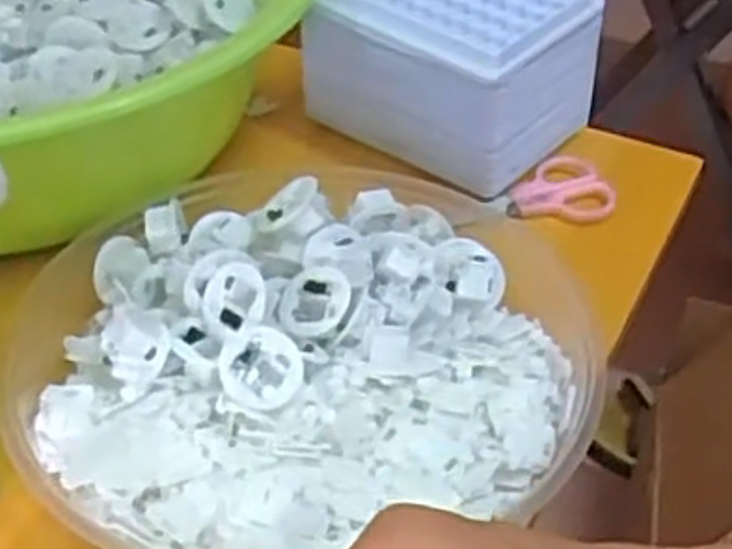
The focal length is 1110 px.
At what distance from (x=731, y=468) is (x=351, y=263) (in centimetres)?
52.0

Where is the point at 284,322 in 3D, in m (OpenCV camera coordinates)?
(-0.035, 0.020, 0.470)

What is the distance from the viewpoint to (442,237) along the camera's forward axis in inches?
20.12

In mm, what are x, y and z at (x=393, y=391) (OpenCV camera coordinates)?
(11, 47, 444)

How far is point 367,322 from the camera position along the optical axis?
0.458m

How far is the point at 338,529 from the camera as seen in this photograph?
1.298 ft

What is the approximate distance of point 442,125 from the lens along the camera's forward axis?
56.4cm

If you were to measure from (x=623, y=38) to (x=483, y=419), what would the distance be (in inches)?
52.61

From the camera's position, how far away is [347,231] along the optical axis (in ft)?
1.596

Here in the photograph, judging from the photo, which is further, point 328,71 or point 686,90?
point 686,90

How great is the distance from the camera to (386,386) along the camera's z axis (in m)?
0.443

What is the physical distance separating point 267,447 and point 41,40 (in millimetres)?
272

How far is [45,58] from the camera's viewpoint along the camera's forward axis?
561 millimetres

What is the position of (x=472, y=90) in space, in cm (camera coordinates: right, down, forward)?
(5.1, -8.9, 53.6)

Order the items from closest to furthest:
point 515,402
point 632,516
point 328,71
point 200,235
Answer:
point 515,402 < point 200,235 < point 328,71 < point 632,516

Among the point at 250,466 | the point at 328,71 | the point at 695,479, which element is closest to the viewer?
the point at 250,466

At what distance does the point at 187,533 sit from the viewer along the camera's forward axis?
0.390m

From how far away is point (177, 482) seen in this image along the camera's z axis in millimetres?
405

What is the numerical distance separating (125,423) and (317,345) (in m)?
0.088

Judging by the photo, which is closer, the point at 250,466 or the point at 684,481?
the point at 250,466

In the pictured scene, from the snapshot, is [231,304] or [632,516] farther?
[632,516]

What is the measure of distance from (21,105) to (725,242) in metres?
0.923
